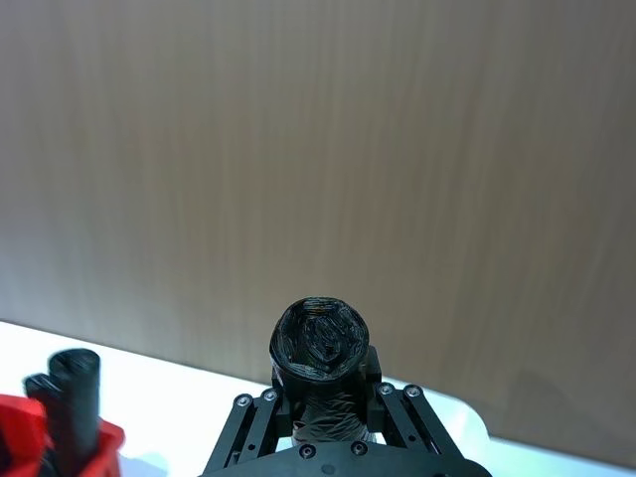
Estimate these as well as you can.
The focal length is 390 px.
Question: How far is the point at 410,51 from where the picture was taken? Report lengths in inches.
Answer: ~13.3 inches

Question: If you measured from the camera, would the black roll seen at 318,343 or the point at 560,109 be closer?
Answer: the black roll seen at 318,343

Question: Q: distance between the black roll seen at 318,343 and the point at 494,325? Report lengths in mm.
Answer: ~347 millimetres

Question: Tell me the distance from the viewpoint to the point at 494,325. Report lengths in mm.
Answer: ~422 millimetres

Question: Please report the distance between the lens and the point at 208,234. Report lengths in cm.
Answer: ~46.1 centimetres

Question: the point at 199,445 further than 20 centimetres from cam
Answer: yes

